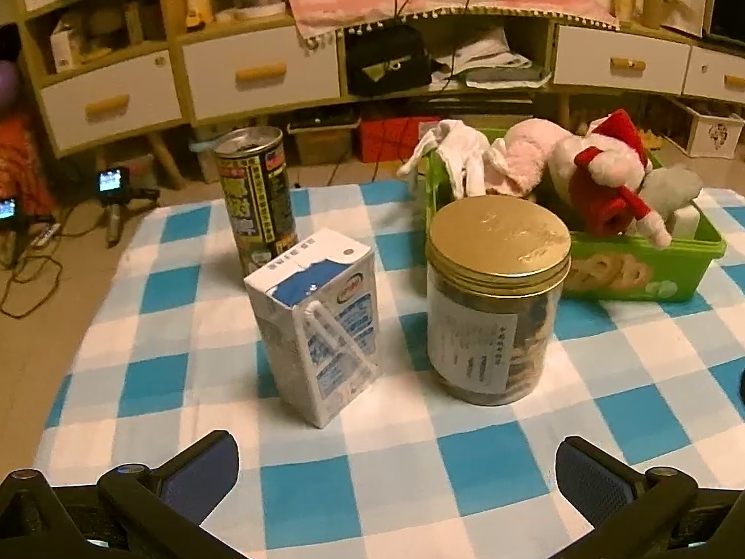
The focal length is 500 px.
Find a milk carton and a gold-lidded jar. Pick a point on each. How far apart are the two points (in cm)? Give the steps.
Milk carton: pixel (315, 296), depth ≈ 24.6 cm
Gold-lidded jar: pixel (498, 255), depth ≈ 25.5 cm
Gap in the image plane ≈ 9.7 cm
Depth gap = 25.5 − 24.6 = 0.9 cm
Straight-line distance = √(gap in the image plane² + depth gap²) = √(9.7² + 0.9²) = 9.7 cm
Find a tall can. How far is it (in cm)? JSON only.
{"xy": [253, 168], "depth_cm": 32.4}
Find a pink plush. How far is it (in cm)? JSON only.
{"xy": [517, 160], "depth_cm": 35.6}
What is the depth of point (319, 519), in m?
0.260
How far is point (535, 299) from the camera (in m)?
0.255
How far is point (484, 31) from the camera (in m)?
1.120
